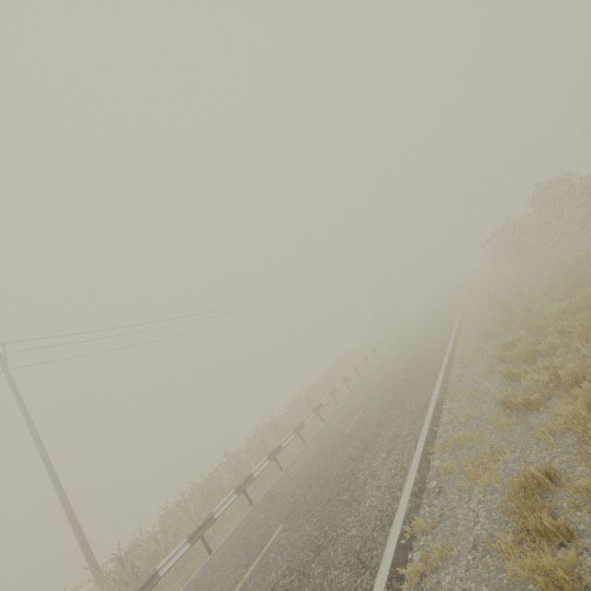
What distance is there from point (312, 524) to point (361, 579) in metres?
2.35

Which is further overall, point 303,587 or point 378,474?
point 378,474

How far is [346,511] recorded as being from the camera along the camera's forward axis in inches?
234

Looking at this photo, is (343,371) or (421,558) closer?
(421,558)

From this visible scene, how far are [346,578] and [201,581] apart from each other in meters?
5.45

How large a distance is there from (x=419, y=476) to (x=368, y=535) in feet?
4.81

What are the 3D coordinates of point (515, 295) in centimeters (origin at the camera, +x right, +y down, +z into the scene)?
(1041, -2, 1396)

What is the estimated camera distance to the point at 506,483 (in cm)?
427

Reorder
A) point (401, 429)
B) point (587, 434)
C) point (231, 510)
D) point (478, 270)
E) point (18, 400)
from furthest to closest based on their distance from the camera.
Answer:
point (478, 270), point (18, 400), point (231, 510), point (401, 429), point (587, 434)

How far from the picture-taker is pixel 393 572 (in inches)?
157

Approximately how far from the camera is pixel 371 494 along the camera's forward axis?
5945 mm

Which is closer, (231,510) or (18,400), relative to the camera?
(231,510)

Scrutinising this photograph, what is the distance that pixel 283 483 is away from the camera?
10.4 m

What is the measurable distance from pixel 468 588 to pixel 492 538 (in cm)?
67

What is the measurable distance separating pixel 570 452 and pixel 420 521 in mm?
2311

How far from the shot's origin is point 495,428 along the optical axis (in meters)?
5.49

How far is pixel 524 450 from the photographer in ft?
15.2

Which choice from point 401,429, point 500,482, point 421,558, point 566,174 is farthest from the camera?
point 566,174

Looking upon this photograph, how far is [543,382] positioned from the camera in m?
5.78
